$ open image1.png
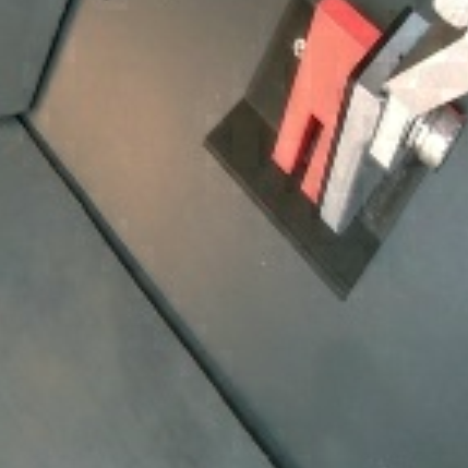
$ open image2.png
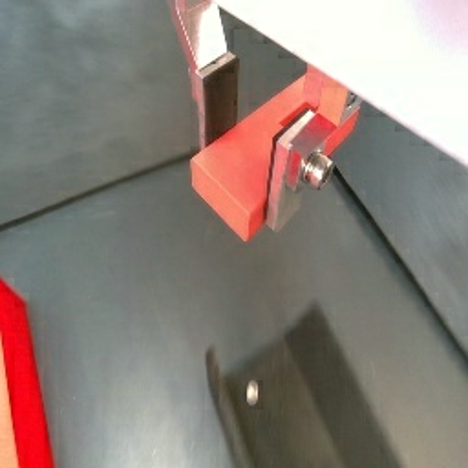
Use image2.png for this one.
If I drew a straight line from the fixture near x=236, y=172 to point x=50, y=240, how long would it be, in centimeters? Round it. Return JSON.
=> {"result_cm": 27}
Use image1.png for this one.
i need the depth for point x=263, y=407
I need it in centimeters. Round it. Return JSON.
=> {"result_cm": 40}
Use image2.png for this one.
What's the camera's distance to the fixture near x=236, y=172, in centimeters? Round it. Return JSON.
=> {"result_cm": 14}
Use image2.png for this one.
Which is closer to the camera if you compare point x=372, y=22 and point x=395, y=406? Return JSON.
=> {"result": "point x=372, y=22"}
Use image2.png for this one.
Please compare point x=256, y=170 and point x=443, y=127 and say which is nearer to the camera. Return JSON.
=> {"result": "point x=443, y=127"}
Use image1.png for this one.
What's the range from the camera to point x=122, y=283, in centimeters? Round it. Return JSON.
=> {"result_cm": 42}
